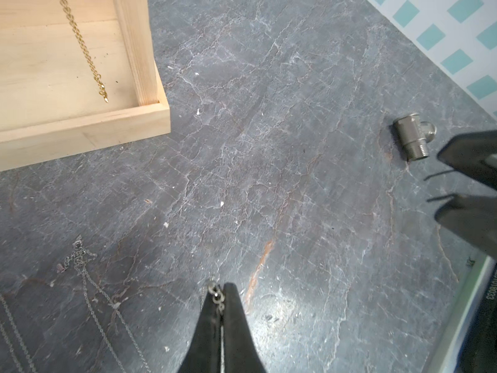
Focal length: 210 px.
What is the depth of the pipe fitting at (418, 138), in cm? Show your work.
Real size ~ 5.1 cm
Opposite edges: (410, 114), (425, 157)
Size in pixels = sqrt((425 - 410)**2 + (157 - 114)**2) = 46 px
Distance = focal length * real size / size in pixels = 210 * 5.1 / 46 = 23.3 cm
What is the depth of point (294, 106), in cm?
24.9
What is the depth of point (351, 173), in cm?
23.4
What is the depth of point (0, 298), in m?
0.14
